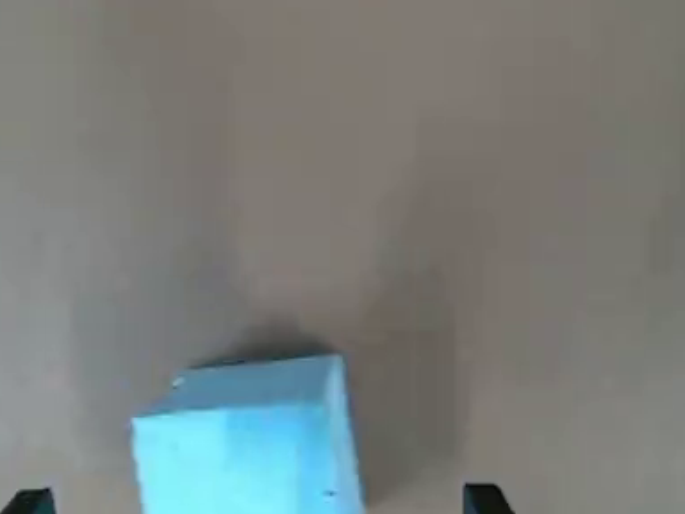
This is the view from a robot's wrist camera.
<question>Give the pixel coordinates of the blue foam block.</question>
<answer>column 248, row 505</answer>
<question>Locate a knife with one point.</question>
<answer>not in this picture</answer>
